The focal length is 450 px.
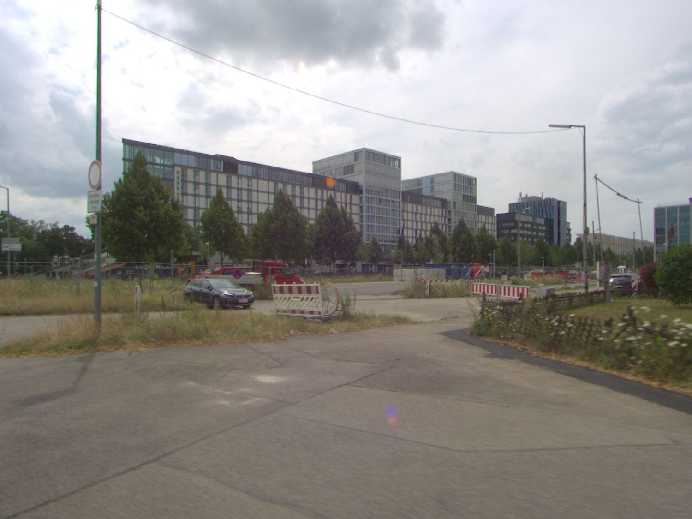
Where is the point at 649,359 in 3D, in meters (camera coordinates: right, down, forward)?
(3.93, 1.25, 5.77)

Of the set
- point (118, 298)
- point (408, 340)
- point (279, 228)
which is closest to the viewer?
point (408, 340)

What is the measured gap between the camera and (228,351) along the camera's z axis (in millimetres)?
8212

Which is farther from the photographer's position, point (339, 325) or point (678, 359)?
point (339, 325)

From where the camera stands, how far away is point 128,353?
7939 mm

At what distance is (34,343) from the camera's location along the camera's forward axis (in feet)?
29.8

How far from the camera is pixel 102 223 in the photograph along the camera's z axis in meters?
50.1

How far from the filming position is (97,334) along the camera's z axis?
900 cm

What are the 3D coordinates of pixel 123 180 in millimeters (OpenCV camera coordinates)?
(-25912, -8846, 53604)

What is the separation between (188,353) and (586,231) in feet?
52.5

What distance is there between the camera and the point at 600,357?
690 centimetres

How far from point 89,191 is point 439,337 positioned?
26.5 ft

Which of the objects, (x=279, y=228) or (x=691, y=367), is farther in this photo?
(x=279, y=228)

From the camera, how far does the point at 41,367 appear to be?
23.4 ft

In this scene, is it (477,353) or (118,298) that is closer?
(477,353)

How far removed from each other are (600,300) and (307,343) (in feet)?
46.8

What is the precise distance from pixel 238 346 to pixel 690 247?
14.5 m

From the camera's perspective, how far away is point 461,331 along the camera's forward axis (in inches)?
447

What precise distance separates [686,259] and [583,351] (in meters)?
9.91

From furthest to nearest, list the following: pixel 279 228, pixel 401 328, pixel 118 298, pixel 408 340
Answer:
pixel 279 228
pixel 118 298
pixel 401 328
pixel 408 340

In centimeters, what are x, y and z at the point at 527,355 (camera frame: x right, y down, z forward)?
(317, 162, 782)

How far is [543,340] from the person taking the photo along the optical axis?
814cm

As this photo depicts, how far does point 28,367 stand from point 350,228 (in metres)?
65.7
